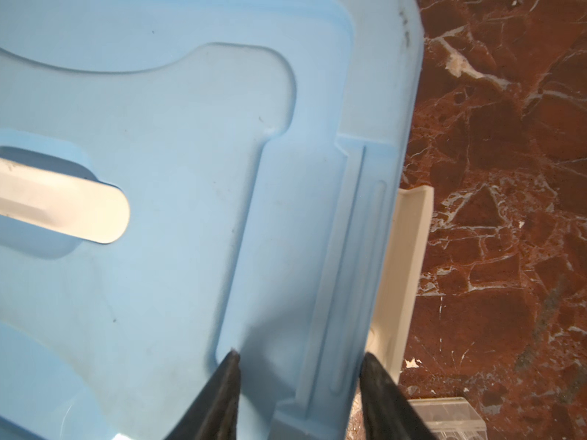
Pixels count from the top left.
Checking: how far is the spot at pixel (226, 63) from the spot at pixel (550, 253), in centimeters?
They're about 31.4 centimeters apart.
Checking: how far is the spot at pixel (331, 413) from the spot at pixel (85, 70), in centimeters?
They're about 17.7 centimeters apart.
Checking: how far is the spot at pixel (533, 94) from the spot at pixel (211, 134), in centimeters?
They're about 32.2 centimeters apart.
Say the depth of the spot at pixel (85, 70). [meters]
The spot at pixel (85, 70) sits about 0.124 meters away.
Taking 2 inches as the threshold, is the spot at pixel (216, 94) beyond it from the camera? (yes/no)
yes
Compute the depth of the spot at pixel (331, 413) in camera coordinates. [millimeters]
I'd say 80 millimeters.
